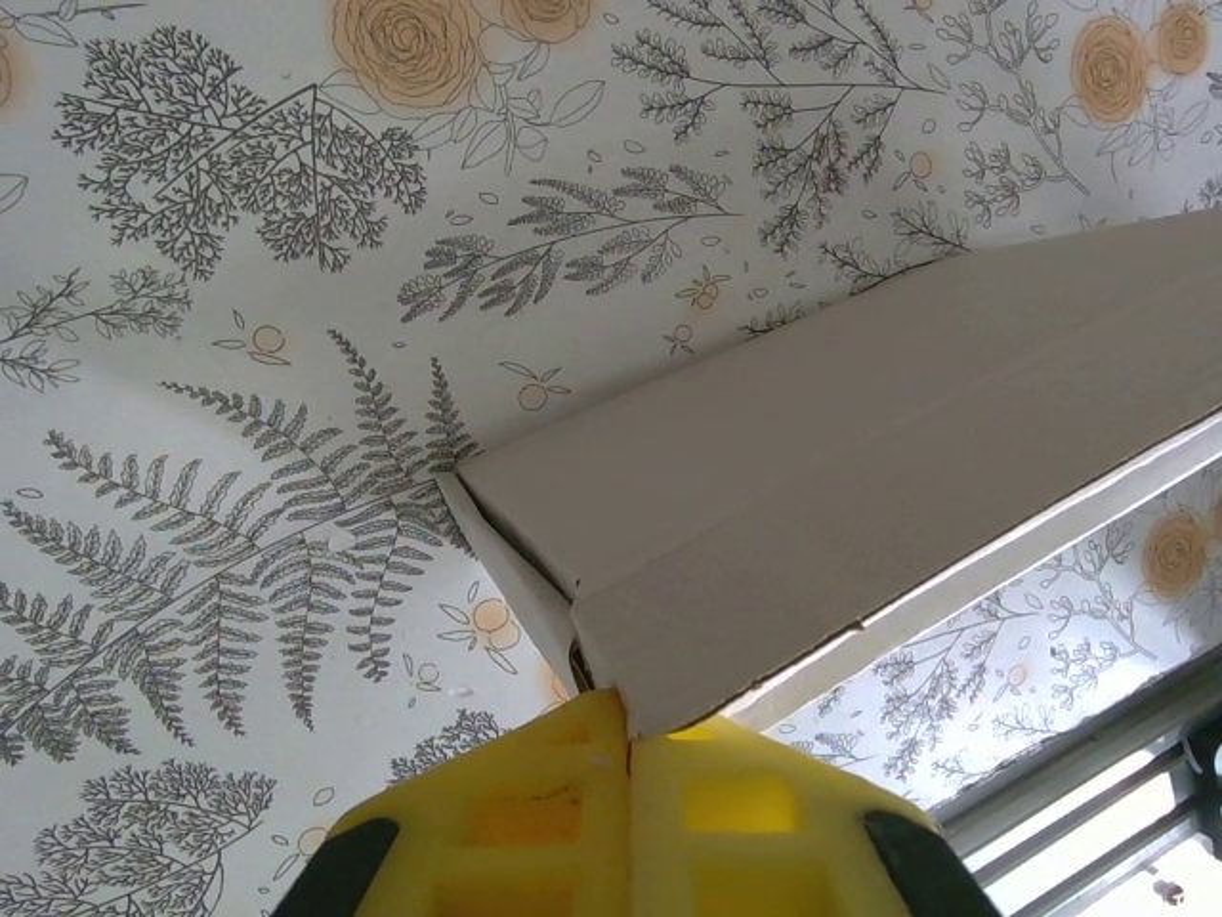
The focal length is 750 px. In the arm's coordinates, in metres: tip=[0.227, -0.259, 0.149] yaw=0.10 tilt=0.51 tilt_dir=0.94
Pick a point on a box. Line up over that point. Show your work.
Box: pixel (718, 539)
Where the gripper would land: (584, 679)
Gap right in the image ≈ 0.023 m
Gap up in the image ≈ 0.020 m
Image right, in the arm's axes = (cos(yaw), sin(yaw)) = (cos(0.10), sin(0.10)) = (0.995, 0.100)
Image up, in the arm's axes = (-sin(yaw), cos(yaw)) = (-0.100, 0.995)
Move = gap right × image right + gap up × image up = 0.023 × (0.995, 0.100) + 0.020 × (-0.100, 0.995) = (0.021, 0.022) m
Target = tip + move = (0.227, -0.259) + (0.021, 0.022) = (0.248, -0.237) m
Length of the move = √(0.021² + 0.022²) = 0.030 m
Already lined up (within 0.02 m)? 0.030 ≥ 0.02, so no
